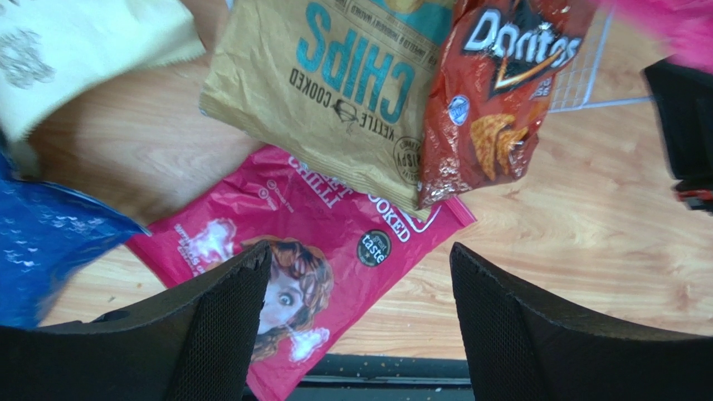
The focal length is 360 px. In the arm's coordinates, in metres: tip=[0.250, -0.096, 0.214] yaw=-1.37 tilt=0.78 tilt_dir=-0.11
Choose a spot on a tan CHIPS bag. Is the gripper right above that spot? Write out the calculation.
Tan CHIPS bag: pixel (318, 82)
Where the gripper would land: (305, 201)
Offset right in the picture: about 0.008 m
Offset up in the picture: about 0.092 m
Picture right, in the arm's axes = (cos(yaw), sin(yaw)) = (cos(-1.37), sin(-1.37)) = (0.199, -0.980)
Picture up, in the arm's axes = (-sin(yaw), cos(yaw)) = (0.980, 0.199)
Move = offset right * picture right + offset up * picture up = 0.008 * (0.199, -0.980) + 0.092 * (0.980, 0.199) = (0.092, 0.010) m
Target = tip + move = (0.250, -0.096) + (0.092, 0.010) = (0.342, -0.086) m
Distance to move = sqrt(0.092^2 + 0.010^2) = 0.093 m
Lined up (within 0.02 m)? 0.093 >= 0.02, so no
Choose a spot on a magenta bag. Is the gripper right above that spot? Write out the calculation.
Magenta bag: pixel (347, 244)
Where the gripper would land: (305, 201)
Offset right in the picture: about 0.034 m
Offset up in the picture: about -0.035 m
Picture right, in the arm's axes = (cos(yaw), sin(yaw)) = (cos(-1.37), sin(-1.37)) = (0.199, -0.980)
Picture up, in the arm's axes = (-sin(yaw), cos(yaw)) = (0.980, 0.199)
Move = offset right * picture right + offset up * picture up = 0.034 * (0.199, -0.980) + (-0.035) * (0.980, 0.199) = (-0.028, -0.040) m
Target = tip + move = (0.250, -0.096) + (-0.028, -0.040) = (0.222, -0.136) m
Distance to move = sqrt((-0.028)^2 + (-0.040)^2) = 0.049 m
Lined up (within 0.02 m)? 0.049 >= 0.02, so no
